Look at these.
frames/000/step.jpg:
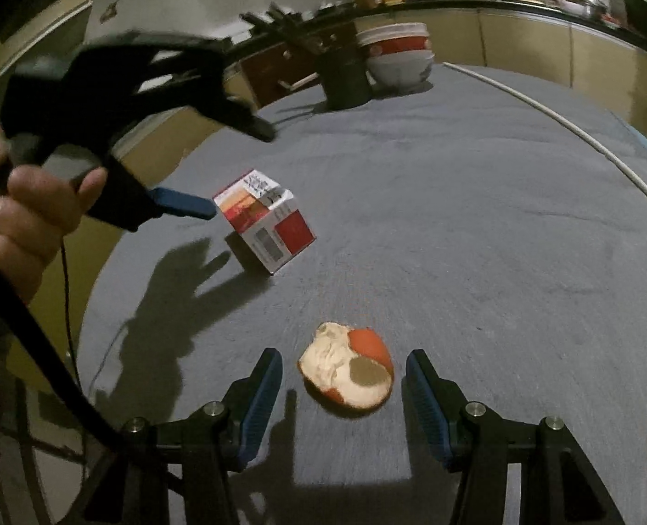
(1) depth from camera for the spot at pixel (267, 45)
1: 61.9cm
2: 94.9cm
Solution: 1: 61.9cm
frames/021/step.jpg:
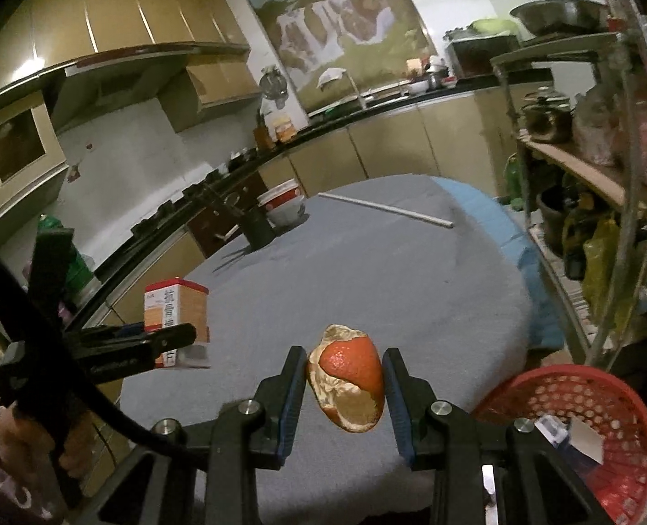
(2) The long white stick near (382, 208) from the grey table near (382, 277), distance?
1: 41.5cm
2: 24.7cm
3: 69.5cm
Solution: 2: 24.7cm
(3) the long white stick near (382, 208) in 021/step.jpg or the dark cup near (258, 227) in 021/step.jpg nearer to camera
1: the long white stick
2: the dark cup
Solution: 1: the long white stick
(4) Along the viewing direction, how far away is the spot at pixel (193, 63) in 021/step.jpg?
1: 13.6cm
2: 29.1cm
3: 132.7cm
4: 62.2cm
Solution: 3: 132.7cm
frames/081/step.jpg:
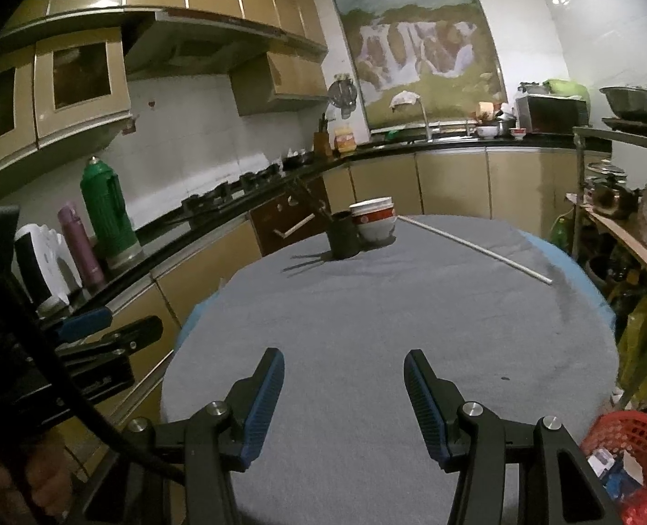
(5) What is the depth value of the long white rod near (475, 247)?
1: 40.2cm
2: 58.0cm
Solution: 2: 58.0cm
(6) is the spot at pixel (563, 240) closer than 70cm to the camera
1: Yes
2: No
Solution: 2: No
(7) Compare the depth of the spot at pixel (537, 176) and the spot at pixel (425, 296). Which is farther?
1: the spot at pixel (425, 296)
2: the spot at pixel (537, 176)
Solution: 2: the spot at pixel (537, 176)
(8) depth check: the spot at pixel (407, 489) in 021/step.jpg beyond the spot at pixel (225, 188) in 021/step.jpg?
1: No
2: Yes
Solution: 1: No
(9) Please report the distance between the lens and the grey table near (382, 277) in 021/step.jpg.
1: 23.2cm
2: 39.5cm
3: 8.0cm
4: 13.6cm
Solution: 2: 39.5cm
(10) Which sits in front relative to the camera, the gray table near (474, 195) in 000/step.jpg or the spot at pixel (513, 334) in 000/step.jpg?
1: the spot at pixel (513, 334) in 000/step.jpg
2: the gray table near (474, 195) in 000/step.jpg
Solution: 1: the spot at pixel (513, 334) in 000/step.jpg
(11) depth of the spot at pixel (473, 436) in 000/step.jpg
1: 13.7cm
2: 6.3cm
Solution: 2: 6.3cm
